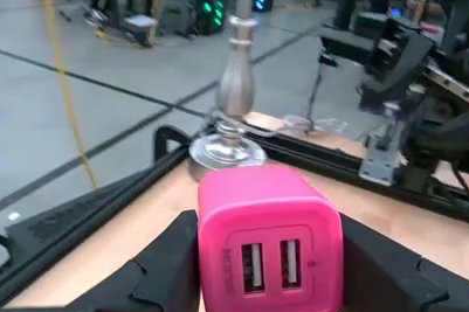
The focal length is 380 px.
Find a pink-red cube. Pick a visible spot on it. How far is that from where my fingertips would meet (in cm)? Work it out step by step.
Where the fingertips would meet: pixel (261, 224), depth ≈ 11.0 cm
Pink-red cube: pixel (269, 252), depth ≈ 8.3 cm
Ahead = object depth - fingertip depth = 8.3 - 11.0 = -2.7 cm
Right of the fingertips ≈ -0.1 cm
Down from the fingertips ≈ 0.2 cm
Straight-line distance = sqrt(ahead^2 + right^2 + down^2) = sqrt((-2.7)^2 + (-0.1)^2 + 0.2^2) = 2.7 cm
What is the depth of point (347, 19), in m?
1.06
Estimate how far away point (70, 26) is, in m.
4.41
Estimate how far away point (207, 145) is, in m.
0.62
